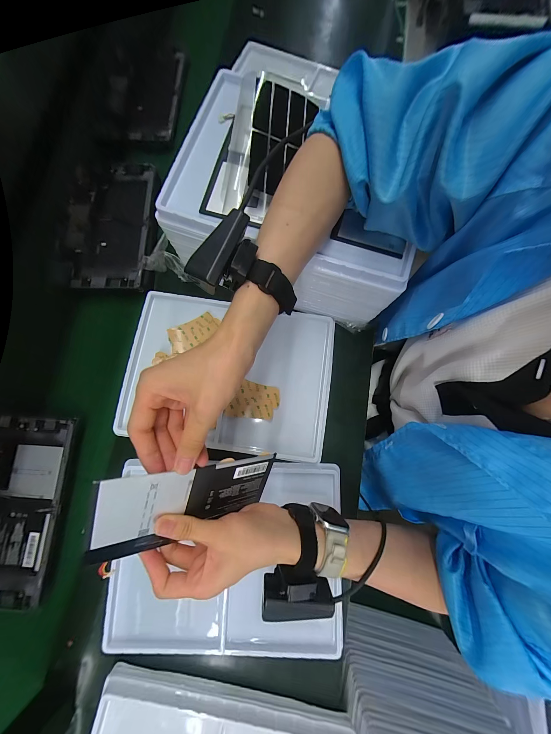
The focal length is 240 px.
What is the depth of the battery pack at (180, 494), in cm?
24.3
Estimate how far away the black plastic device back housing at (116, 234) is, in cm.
45.2
